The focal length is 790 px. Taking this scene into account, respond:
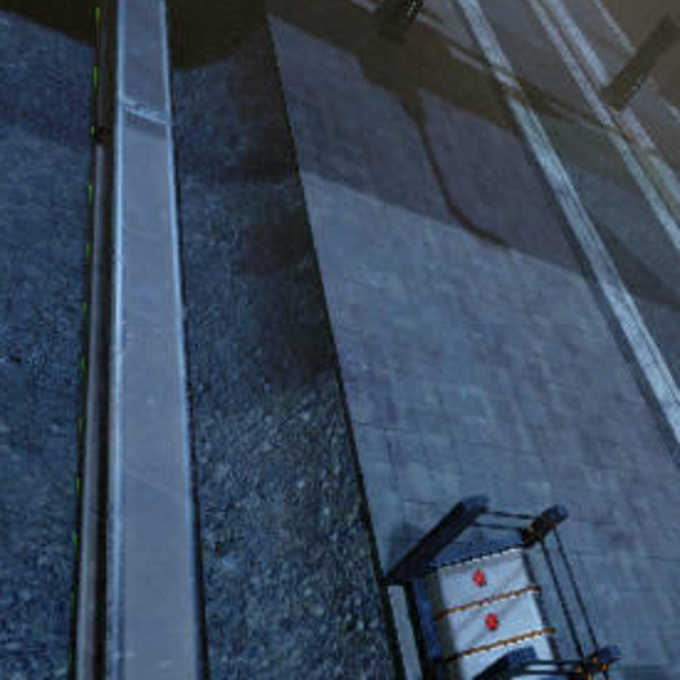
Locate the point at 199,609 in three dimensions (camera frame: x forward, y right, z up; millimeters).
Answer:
(6119, -990, -2023)

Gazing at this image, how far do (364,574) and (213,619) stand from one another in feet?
4.19

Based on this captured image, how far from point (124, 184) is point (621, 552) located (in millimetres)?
6645

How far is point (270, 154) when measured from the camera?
10.8 m

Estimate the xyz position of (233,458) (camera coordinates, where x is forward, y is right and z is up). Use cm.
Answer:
(789, -94, -116)

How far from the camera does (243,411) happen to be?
827 cm

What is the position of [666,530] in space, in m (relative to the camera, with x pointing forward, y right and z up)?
(8.87, 3.94, -2.31)

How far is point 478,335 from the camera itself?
975 centimetres

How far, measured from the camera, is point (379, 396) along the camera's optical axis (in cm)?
809

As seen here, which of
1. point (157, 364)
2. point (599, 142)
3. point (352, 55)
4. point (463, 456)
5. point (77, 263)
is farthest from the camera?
point (599, 142)

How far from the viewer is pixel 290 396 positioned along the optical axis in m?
8.28

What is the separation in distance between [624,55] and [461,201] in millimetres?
16685

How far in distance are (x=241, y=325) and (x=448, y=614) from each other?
415 centimetres

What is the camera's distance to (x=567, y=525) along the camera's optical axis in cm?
810

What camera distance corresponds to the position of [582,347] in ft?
35.6

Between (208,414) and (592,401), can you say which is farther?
(592,401)

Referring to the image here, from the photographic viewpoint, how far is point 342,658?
6419 millimetres

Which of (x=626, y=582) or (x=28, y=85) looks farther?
(x=28, y=85)

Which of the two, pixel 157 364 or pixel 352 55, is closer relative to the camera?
pixel 157 364

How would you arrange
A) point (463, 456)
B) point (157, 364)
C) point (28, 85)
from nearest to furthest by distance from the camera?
point (157, 364) → point (463, 456) → point (28, 85)

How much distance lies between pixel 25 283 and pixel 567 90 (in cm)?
1452

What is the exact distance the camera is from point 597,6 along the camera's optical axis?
2791cm

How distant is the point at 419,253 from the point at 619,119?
1197 cm
